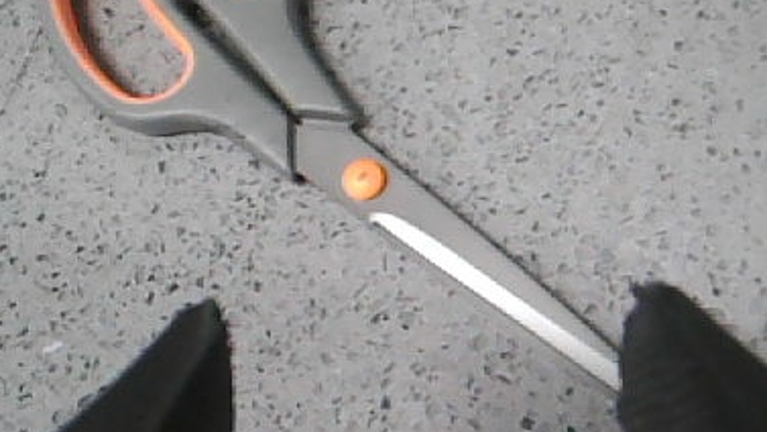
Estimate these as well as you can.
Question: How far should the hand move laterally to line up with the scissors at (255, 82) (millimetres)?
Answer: left by 44 millimetres

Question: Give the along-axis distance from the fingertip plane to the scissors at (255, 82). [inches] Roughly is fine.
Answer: 6 inches

